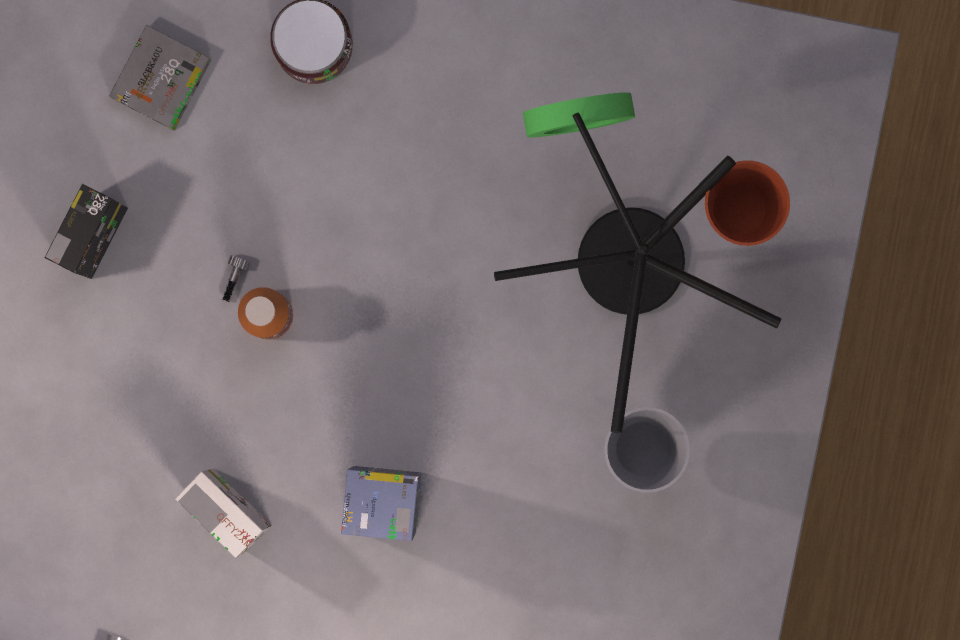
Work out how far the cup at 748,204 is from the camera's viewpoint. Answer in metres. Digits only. 3.56
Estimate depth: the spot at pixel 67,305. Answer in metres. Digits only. 3.72
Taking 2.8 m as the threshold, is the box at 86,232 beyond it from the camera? Yes.
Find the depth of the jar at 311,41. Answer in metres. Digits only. 3.63
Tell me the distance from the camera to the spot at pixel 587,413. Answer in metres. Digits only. 3.72
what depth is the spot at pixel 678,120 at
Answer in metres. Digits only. 3.73
